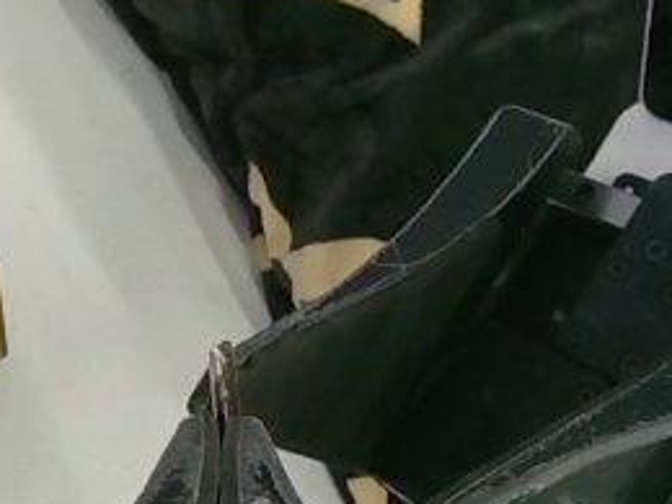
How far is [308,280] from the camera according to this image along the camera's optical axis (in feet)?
1.88

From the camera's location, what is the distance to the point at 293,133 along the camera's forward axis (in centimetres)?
56.1

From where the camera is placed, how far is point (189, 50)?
0.58 m

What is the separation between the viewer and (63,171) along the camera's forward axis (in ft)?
1.66

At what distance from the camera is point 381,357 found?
0.23 meters

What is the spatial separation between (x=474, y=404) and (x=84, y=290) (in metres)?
0.29

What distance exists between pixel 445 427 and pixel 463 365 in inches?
0.62

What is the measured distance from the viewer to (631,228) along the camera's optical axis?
238mm

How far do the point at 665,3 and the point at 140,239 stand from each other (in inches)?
13.40

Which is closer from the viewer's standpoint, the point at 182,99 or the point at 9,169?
the point at 9,169

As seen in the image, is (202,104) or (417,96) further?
(202,104)

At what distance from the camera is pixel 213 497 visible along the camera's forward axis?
0.359ft

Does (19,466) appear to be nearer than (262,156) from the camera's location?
Yes

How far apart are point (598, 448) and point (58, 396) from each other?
0.31m

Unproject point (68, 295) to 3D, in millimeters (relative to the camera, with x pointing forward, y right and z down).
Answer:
(472, -128, 21)

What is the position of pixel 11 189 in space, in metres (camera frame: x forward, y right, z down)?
(0.469, -0.154, -0.029)

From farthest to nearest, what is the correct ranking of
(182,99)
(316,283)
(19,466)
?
(182,99)
(316,283)
(19,466)

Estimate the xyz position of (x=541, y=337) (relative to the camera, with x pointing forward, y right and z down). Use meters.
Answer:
(0.239, 0.047, 0.020)

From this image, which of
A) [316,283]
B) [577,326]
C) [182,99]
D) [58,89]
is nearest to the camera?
[577,326]

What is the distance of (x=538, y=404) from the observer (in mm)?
233

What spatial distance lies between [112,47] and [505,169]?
394mm

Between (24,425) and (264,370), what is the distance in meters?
0.25

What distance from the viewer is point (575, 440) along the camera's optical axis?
174mm
